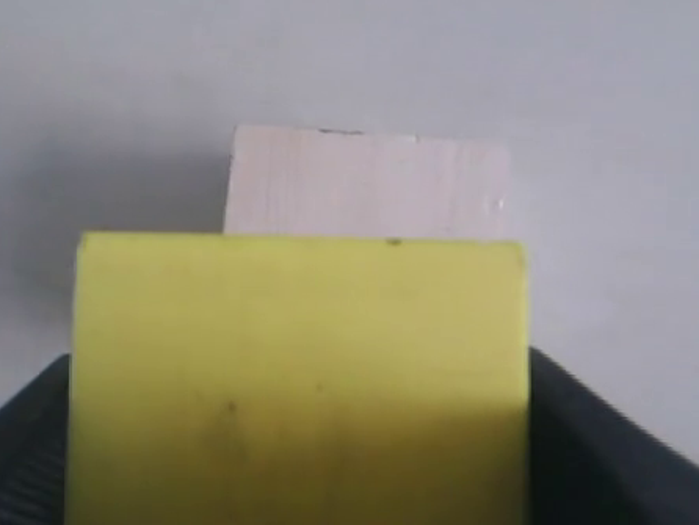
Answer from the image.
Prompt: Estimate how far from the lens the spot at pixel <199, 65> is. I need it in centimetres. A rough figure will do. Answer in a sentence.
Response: Looking through the camera, the spot at pixel <199, 65> is about 31 cm away.

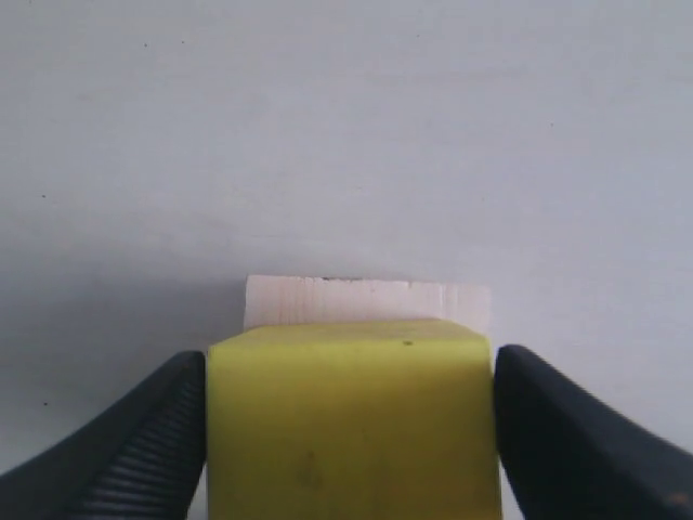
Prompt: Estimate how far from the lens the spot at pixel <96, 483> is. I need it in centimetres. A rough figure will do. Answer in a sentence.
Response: Looking through the camera, the spot at pixel <96, 483> is about 7 cm away.

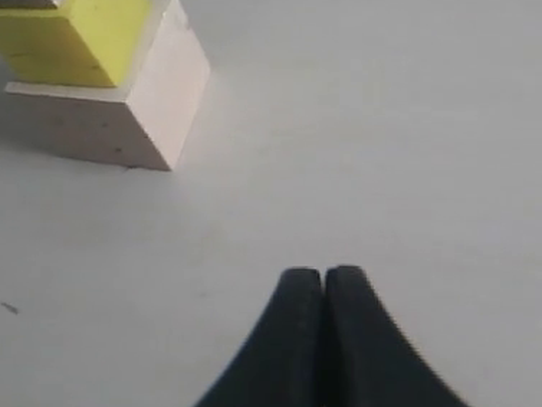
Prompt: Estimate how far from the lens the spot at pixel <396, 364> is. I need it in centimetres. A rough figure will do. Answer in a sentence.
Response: Looking through the camera, the spot at pixel <396, 364> is about 9 cm away.

